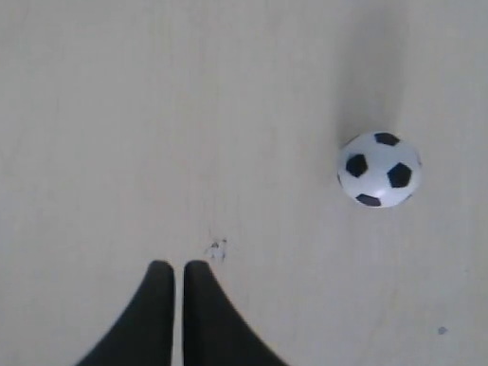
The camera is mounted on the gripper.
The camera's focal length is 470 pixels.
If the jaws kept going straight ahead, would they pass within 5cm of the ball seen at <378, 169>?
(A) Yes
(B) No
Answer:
B
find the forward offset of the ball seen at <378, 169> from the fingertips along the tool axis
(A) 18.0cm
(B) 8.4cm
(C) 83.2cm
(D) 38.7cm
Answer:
B
